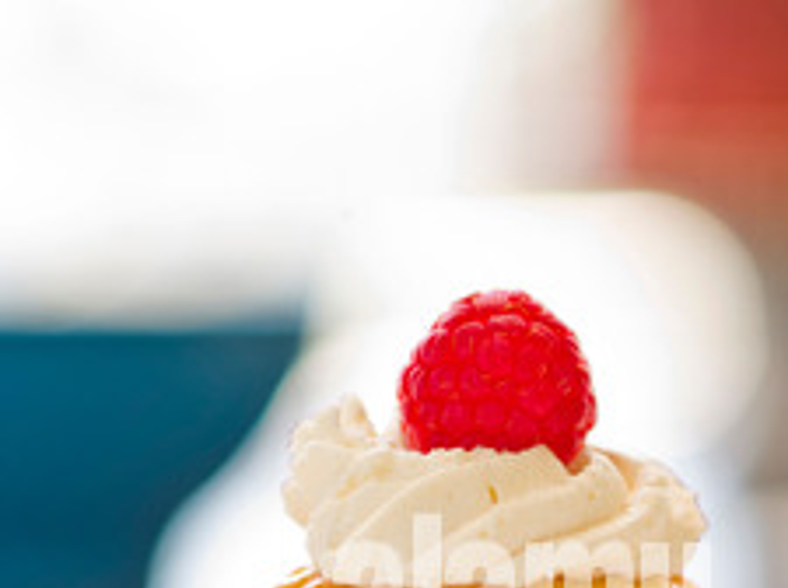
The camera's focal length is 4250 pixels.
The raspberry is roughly 2 cm across.
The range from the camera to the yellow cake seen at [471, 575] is 41 cm.
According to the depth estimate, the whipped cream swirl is 41 cm from the camera.
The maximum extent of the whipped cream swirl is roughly 4 cm.
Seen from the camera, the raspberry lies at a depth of 41 cm.
